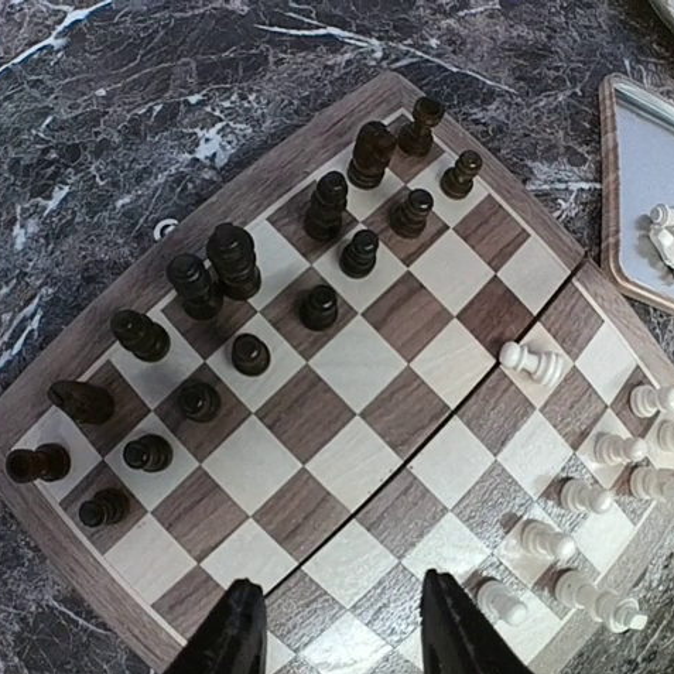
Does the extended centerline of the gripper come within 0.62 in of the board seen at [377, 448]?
no
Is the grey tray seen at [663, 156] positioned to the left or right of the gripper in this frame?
Hmm, right.
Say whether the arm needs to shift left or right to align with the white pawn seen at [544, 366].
Right, no doubt.
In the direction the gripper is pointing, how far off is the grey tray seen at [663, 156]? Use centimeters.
Roughly 24.8 cm ahead of the tips.
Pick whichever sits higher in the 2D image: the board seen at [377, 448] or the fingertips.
In the 2D image, the board seen at [377, 448] appears higher than the fingertips.
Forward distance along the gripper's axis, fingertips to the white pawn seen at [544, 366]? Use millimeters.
The white pawn seen at [544, 366]: 119 mm.
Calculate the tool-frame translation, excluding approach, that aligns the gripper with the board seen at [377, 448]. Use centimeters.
You'd move 1.6 cm to the right and 3.4 cm down.
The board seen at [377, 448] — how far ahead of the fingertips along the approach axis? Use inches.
About 3.9 in.
